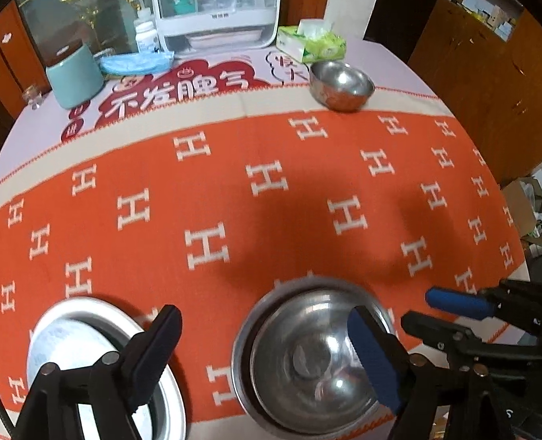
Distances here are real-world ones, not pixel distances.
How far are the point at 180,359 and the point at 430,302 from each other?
0.781 feet

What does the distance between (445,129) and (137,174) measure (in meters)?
0.606

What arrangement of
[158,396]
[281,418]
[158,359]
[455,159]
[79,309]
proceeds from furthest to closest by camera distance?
[455,159]
[79,309]
[158,396]
[281,418]
[158,359]

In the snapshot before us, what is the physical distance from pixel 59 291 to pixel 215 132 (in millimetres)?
309

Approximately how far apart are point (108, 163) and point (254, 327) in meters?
0.309

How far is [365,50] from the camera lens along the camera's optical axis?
1.779 feet

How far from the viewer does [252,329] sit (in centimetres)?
18.2

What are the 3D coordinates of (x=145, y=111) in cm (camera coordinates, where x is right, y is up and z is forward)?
(-21.1, 19.1, 35.0)

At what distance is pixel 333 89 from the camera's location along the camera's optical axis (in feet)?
1.069

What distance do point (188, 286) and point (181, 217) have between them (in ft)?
0.272

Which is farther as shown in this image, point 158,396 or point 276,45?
point 276,45

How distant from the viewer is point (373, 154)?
0.348m

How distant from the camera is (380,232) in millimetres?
291

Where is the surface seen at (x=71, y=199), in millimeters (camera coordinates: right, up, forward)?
(-289, 39, 270)

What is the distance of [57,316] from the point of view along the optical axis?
18.7 centimetres

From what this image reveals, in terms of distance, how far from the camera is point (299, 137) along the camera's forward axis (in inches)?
13.55

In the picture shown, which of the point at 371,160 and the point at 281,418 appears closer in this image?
the point at 281,418

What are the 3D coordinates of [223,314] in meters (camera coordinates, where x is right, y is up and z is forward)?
(-0.048, -0.096, 0.233)

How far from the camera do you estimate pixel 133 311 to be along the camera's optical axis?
8.72 inches

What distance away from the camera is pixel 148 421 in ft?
0.518

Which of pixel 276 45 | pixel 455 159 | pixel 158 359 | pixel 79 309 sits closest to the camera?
pixel 158 359

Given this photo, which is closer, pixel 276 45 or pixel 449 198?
pixel 449 198

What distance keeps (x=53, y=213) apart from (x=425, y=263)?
0.536 meters
